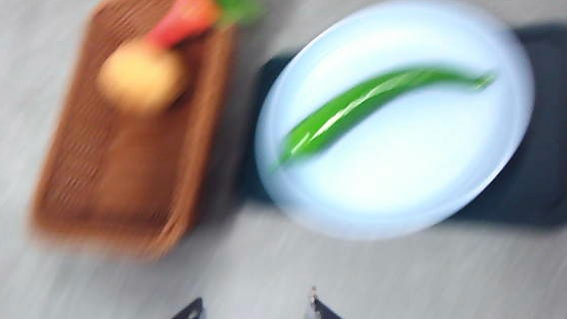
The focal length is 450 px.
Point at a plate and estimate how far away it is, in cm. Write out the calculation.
Pixel: (398, 184)
Edges: (293, 218), (492, 19)
Size in pixels = sqrt((492 - 293)^2 + (218 - 19)^2) = 281 px
Actual size: about 22.2 cm
Distance from the camera = focal length * actual size / size in pixels = 450 * 22.2 / 281 = 35.6 cm
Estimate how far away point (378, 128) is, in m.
0.363
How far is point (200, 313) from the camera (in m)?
0.117
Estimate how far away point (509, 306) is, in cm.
29.6
